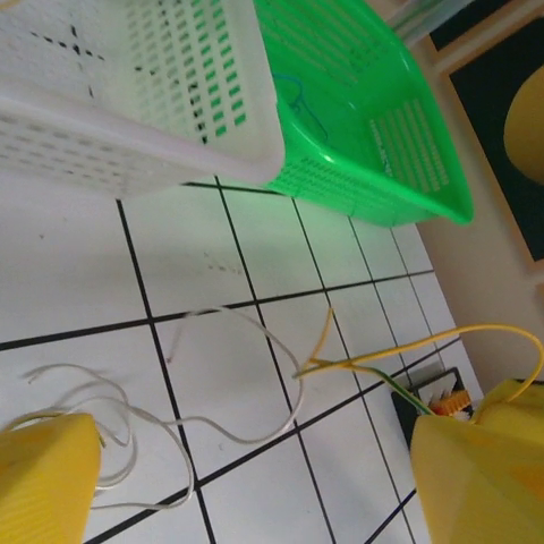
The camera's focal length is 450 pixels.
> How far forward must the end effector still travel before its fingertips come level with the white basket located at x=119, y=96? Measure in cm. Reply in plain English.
26.9 centimeters ahead.
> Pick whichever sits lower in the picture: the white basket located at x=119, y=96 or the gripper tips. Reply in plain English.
The gripper tips are lower in the picture.
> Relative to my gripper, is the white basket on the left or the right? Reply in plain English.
Left, judging by the image.
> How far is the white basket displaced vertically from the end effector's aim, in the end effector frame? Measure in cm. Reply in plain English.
Target offset 4.5 centimeters up.
